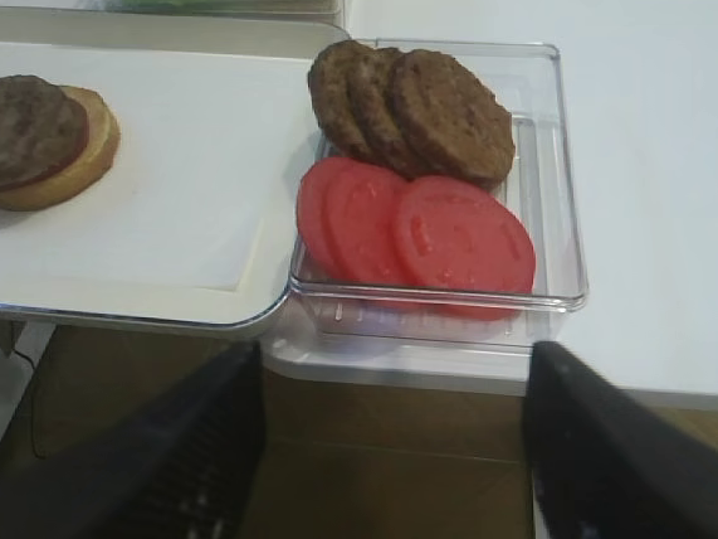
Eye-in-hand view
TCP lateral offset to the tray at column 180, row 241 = left 121 mm
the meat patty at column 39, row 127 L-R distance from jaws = left 202 mm
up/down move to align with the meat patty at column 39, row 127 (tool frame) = up 8 mm
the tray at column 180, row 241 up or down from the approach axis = down
